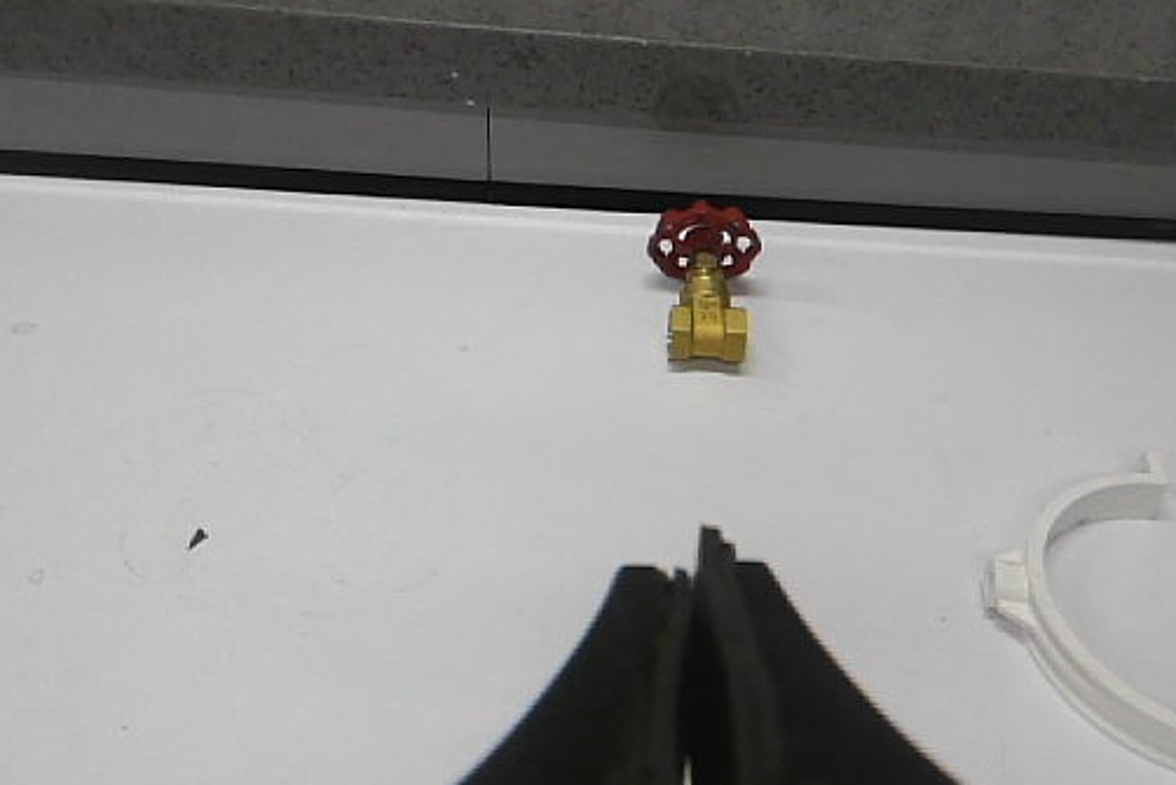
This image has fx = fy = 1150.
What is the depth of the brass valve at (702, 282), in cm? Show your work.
True size ≈ 7.2 cm
Edge pixels: (700, 356), (706, 204)
Size in the image = √((706 − 700)² + (356 − 204)²) = 152 px
Depth = focal length × true size ÷ size in the image = 1150 × 7.2 ÷ 152 = 54.5 cm
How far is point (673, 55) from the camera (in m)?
0.537
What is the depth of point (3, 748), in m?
0.349
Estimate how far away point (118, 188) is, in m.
0.573
